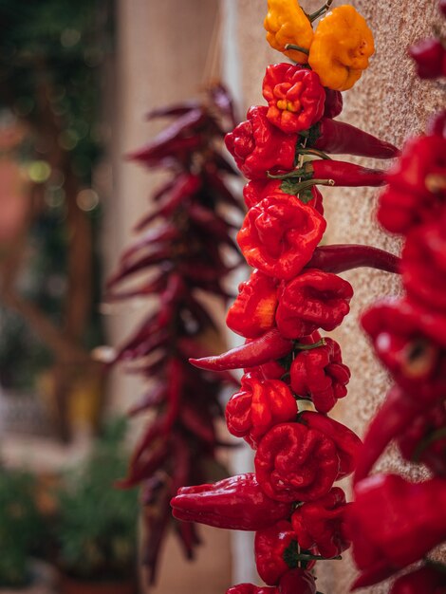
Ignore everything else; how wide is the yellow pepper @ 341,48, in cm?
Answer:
~3.7 centimetres
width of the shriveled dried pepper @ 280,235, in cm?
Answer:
~5.0 centimetres
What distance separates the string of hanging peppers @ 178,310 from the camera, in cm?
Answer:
~119.9 centimetres
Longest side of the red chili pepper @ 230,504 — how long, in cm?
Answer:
~7.6 centimetres
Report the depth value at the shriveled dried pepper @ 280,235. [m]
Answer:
~0.645 metres
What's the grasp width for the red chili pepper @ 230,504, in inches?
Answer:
~1.3 inches
